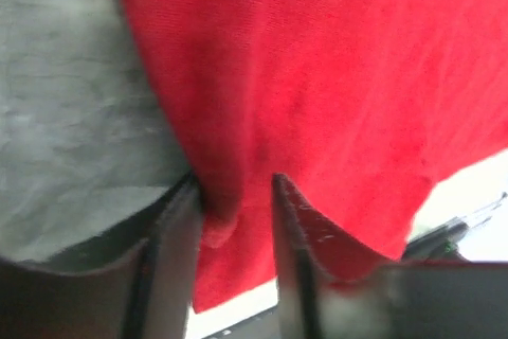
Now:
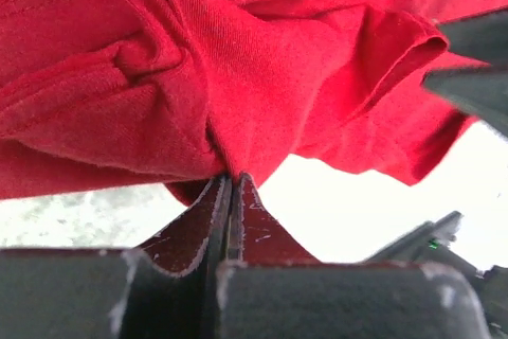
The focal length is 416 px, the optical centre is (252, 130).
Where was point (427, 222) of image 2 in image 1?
[442, 228]
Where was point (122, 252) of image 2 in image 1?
on the gripper
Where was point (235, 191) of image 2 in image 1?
on the gripper
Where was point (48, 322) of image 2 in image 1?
on the gripper
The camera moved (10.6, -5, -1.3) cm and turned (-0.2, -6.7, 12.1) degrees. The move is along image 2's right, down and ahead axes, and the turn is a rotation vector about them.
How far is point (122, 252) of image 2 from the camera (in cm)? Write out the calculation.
Match in image 1: it moves with the camera, so can't triangulate
Estimated depth: about 3.6 cm
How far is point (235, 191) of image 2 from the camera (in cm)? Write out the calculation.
Match in image 1: it moves with the camera, so can't triangulate
Estimated depth: about 12.3 cm
